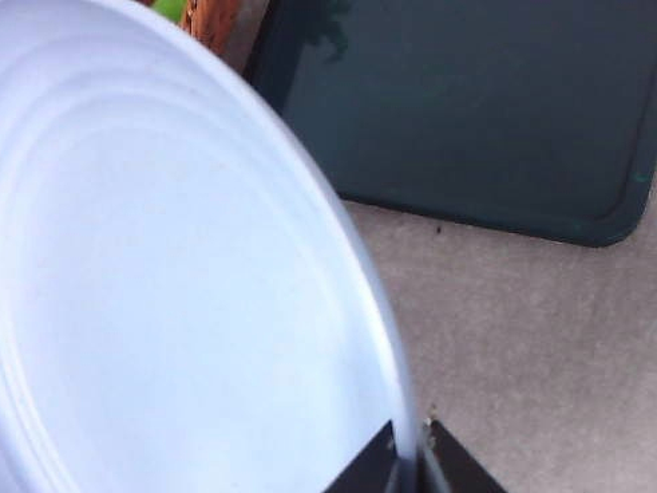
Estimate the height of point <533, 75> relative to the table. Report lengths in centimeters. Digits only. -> 0
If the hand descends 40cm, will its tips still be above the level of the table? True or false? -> false
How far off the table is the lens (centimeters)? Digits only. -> 33
